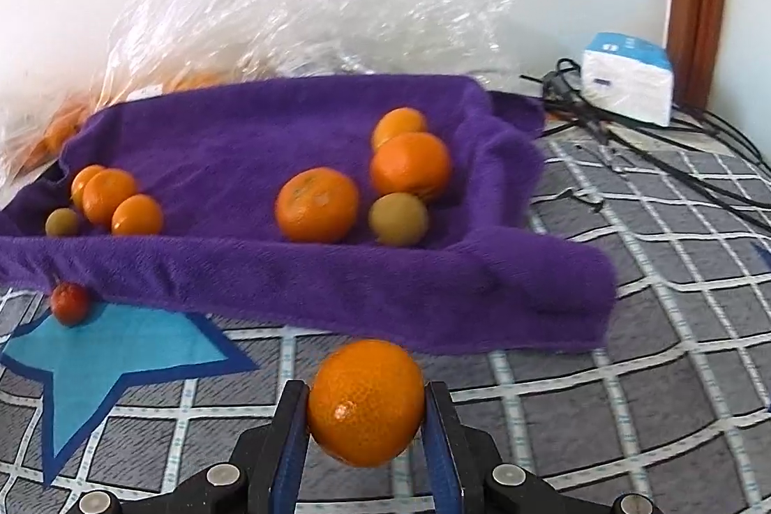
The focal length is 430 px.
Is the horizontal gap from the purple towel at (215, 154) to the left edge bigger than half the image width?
no

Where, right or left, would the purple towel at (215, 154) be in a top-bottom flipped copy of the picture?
left

